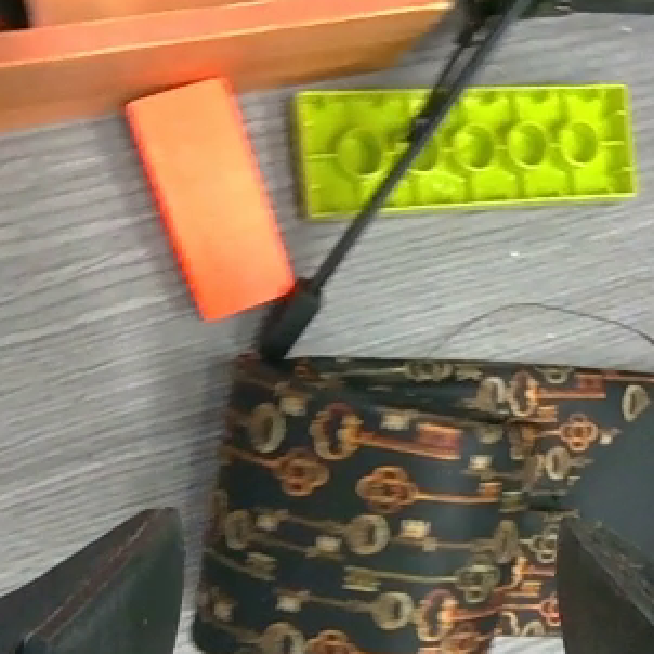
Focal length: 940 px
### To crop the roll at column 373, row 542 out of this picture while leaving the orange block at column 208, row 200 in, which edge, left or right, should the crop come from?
Right.

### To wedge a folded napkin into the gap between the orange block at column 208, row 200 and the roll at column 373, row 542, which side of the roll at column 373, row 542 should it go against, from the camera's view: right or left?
Left.

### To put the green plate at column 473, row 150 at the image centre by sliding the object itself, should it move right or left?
Left.

